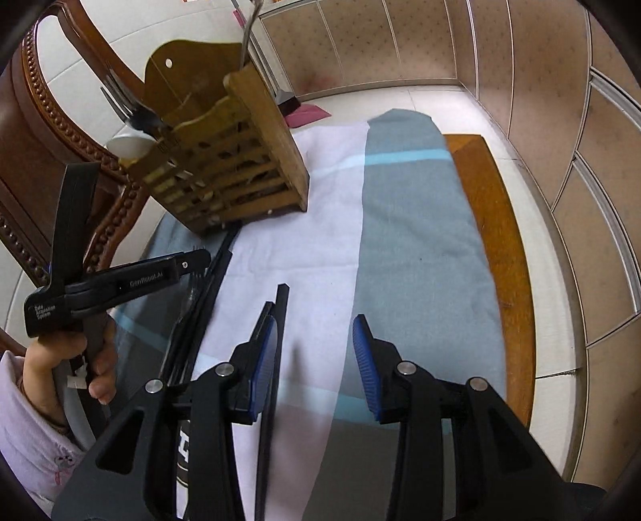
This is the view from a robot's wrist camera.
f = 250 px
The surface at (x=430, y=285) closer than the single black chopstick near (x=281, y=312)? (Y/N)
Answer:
Y
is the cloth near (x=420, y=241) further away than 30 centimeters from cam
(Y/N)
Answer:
N
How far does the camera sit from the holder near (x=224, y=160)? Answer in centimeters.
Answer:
17.3 centimeters
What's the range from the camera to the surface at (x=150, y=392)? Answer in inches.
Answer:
2.3 inches
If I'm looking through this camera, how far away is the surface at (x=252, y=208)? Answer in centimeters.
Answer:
22.2 centimeters
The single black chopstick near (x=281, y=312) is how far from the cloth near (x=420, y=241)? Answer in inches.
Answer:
4.3 inches
